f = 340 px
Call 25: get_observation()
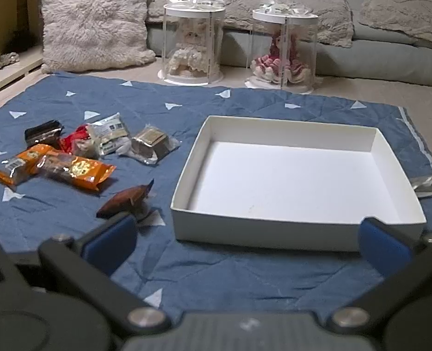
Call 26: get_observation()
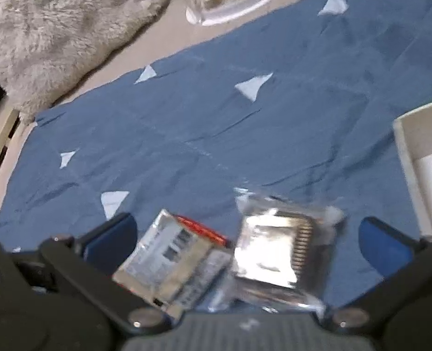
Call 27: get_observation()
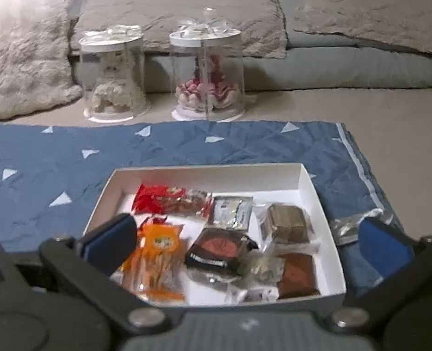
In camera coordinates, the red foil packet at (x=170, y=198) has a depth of 53.1 cm.
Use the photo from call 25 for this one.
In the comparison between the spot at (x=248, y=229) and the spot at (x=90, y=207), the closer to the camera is the spot at (x=248, y=229).
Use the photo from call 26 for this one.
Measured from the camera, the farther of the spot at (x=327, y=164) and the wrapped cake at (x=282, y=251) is the spot at (x=327, y=164).
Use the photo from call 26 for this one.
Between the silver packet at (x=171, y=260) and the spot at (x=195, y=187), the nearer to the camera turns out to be the silver packet at (x=171, y=260).
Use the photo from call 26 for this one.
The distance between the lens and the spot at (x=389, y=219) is 21.1 cm.
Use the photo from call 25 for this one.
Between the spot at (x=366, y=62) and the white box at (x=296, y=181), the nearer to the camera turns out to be the white box at (x=296, y=181).
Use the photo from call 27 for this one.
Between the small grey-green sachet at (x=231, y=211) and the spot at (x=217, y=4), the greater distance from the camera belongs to the spot at (x=217, y=4).
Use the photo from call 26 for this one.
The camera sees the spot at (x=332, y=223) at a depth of 22.7 cm.
